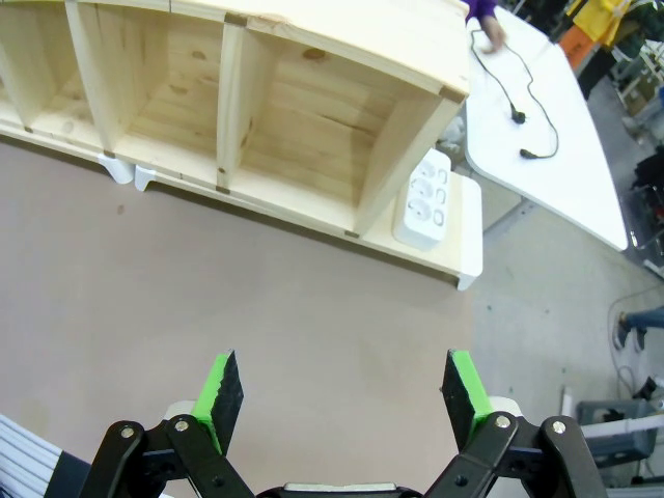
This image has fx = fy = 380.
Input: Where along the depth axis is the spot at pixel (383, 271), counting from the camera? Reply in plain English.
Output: It's 58.2 centimeters away.
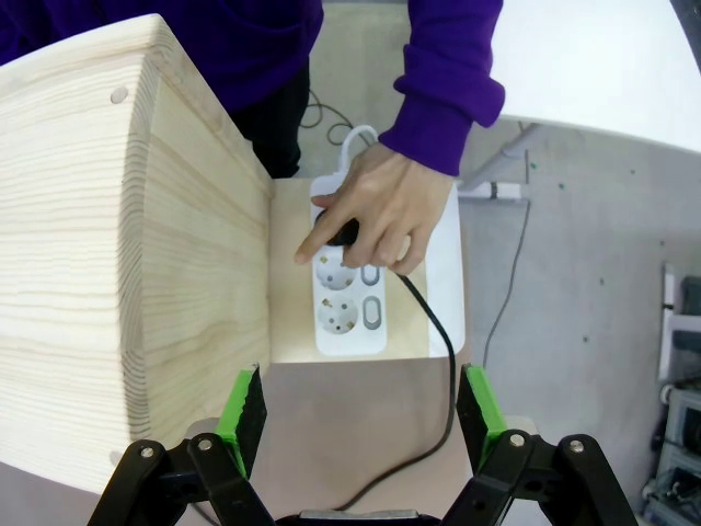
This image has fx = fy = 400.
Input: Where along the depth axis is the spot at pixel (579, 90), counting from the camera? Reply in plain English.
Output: It's 49.5 centimeters away.
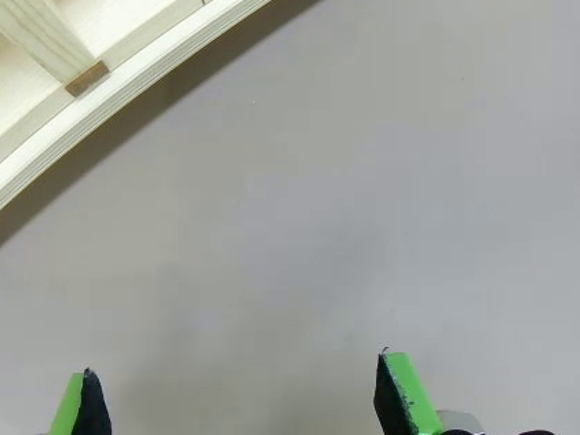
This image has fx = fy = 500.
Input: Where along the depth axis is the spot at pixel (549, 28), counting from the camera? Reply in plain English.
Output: It's 25.5 centimeters away.
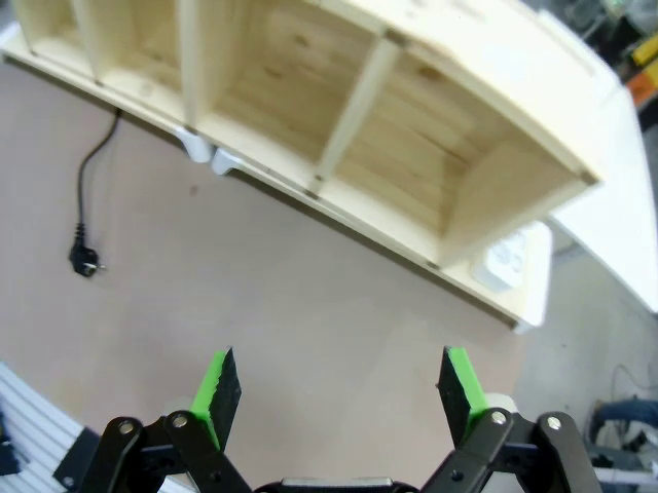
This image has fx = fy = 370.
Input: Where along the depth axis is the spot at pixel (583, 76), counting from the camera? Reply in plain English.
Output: It's 30.1 centimeters away.
